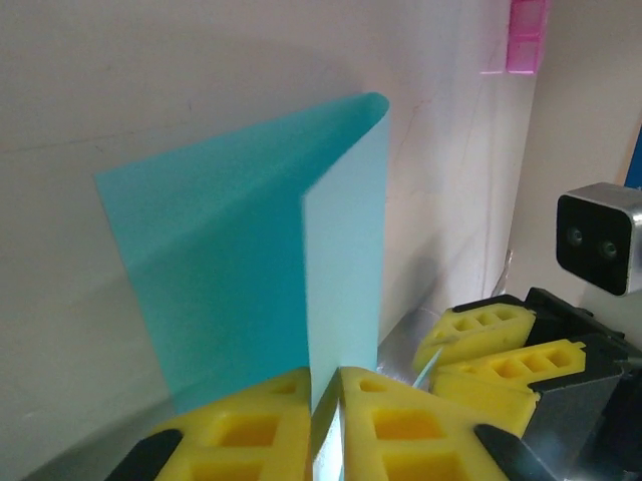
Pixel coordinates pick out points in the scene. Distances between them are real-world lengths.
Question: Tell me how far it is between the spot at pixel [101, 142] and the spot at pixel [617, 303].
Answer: 22.2 centimetres.

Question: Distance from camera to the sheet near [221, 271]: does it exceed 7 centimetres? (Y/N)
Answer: Y.

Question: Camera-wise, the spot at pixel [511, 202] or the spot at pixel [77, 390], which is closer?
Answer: The spot at pixel [77, 390].

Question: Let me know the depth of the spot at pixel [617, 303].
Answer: 18.8 centimetres.

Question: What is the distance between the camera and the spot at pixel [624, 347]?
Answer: 17.0 centimetres.

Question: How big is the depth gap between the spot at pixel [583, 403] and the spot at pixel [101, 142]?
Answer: 8.3 centimetres.

